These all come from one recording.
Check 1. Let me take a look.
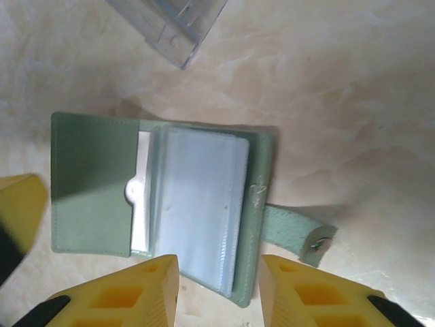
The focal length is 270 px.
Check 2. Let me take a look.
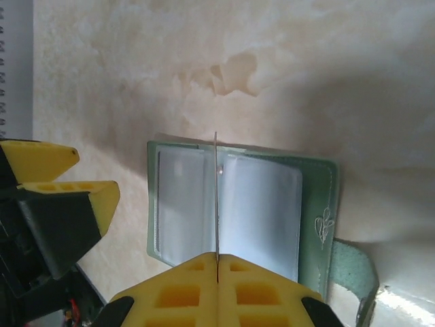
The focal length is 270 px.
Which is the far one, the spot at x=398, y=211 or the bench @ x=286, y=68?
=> the bench @ x=286, y=68
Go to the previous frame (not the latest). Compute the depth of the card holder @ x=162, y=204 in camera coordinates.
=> 7.7 in
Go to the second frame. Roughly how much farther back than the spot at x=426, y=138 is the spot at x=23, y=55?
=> 17.0 in
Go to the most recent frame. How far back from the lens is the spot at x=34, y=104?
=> 20.6 in
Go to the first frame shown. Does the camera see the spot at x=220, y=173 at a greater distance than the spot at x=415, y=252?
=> yes
